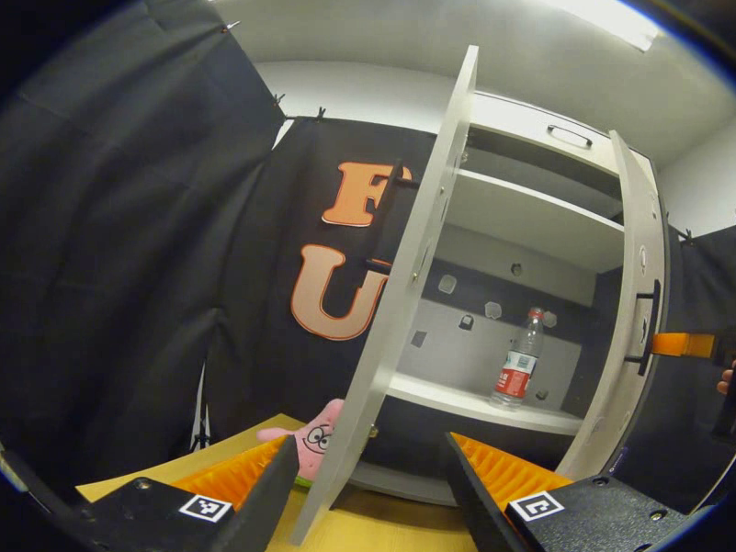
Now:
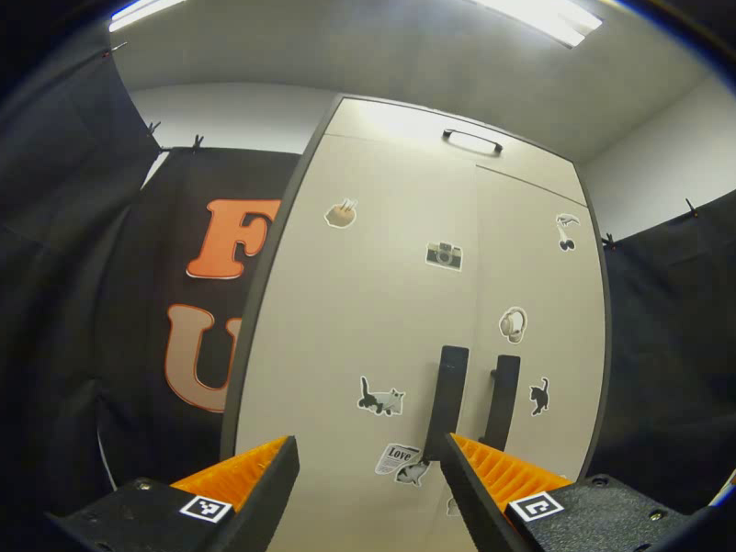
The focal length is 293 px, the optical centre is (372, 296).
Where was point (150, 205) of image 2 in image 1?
[282, 162]
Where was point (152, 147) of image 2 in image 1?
[278, 114]
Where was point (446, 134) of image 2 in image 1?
[549, 129]
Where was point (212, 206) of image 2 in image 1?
[343, 167]
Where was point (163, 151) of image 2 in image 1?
[288, 118]
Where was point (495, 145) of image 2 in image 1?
[587, 140]
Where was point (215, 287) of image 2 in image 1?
[347, 233]
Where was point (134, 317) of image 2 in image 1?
[265, 255]
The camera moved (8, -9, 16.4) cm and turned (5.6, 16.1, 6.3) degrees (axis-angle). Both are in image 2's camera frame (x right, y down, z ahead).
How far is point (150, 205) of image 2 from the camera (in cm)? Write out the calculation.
Match in image 1: (282, 162)
Lens distortion: too large to triangulate
Depth: about 75.8 cm
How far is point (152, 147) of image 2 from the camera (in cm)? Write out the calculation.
Match in image 1: (278, 114)
Lens distortion: too large to triangulate
Depth: about 75.6 cm
